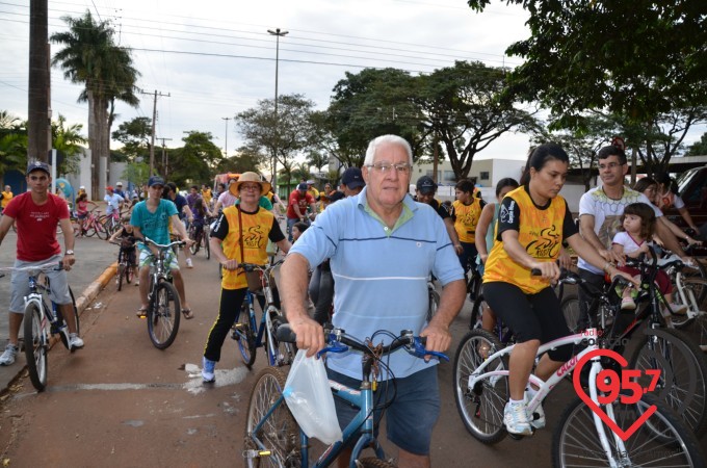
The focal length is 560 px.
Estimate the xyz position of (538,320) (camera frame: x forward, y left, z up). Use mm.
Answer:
(3510, -1156, -544)

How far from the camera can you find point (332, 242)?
8.03 feet

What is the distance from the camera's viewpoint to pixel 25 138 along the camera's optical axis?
3403 centimetres

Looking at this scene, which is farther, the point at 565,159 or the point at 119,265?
the point at 119,265

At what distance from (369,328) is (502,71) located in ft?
99.3

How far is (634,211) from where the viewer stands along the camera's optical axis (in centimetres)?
480

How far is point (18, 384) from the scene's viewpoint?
5.03m

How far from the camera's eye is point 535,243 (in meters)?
3.62

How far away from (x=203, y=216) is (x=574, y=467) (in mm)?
12729

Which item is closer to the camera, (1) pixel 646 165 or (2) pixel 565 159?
(2) pixel 565 159

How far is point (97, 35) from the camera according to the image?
3956 cm

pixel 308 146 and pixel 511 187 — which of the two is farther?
pixel 308 146

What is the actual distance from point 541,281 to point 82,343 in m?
4.73

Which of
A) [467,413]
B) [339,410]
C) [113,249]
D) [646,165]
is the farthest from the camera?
[646,165]

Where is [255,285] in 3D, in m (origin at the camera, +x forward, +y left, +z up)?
(5.02, 0.88, -0.46)

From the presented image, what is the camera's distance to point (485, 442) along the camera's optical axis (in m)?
3.96

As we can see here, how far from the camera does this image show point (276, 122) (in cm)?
4628

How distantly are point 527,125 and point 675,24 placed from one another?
23827 mm

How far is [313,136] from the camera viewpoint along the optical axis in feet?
151

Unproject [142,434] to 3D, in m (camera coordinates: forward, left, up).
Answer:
(4.11, 1.54, -1.47)

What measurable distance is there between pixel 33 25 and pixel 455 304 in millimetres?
9218

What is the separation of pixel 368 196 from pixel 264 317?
265cm

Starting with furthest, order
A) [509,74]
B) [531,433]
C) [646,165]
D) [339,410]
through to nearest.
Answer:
1. [646,165]
2. [509,74]
3. [531,433]
4. [339,410]
